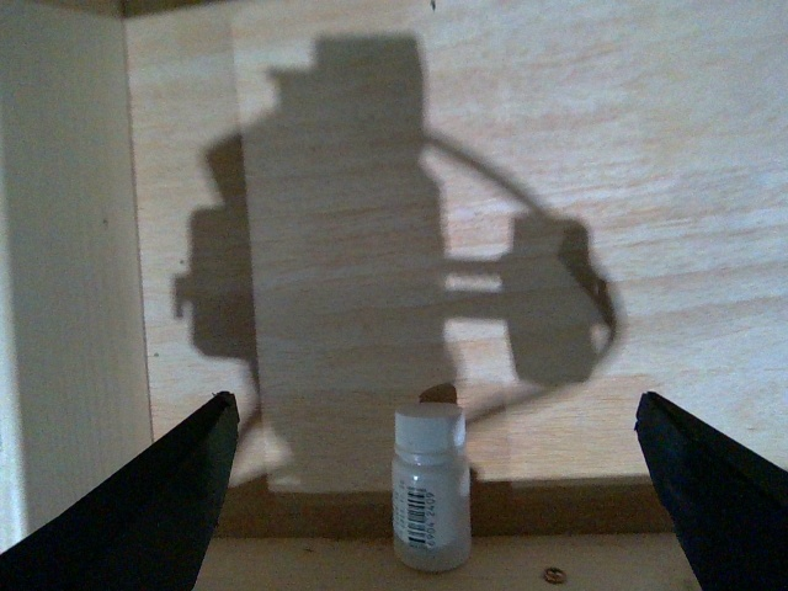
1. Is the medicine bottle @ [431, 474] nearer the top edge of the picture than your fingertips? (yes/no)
No.
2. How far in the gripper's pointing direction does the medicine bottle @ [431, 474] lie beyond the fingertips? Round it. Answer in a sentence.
Measured along the approach axis, the fingertips are short of the medicine bottle @ [431, 474] by 0.04 meters.
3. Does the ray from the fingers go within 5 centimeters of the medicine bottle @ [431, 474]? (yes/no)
No
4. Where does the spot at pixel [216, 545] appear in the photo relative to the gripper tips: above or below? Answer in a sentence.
In the photo, the spot at pixel [216, 545] is below the gripper tips.
